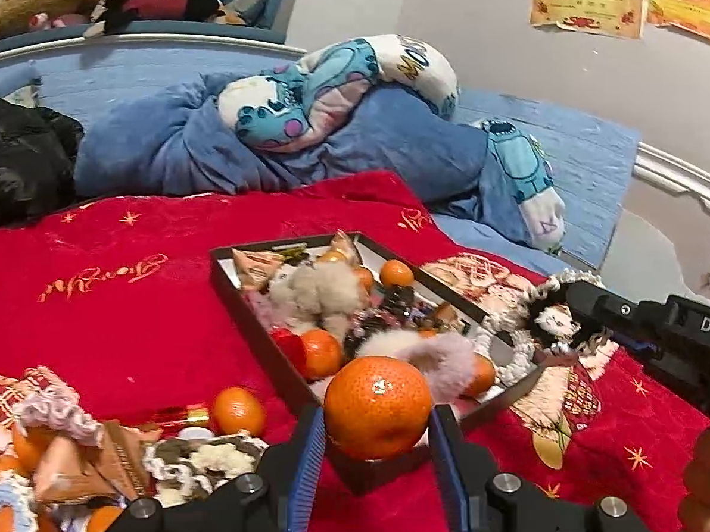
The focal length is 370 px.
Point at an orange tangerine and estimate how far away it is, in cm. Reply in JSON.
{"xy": [377, 407], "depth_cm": 11.4}
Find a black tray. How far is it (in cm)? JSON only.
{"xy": [283, 366], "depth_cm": 25.4}
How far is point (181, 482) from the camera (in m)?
0.158
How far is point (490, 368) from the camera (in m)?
0.293
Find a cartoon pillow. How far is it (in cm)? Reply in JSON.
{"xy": [315, 95], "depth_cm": 65.6}
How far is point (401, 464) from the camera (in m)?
0.212
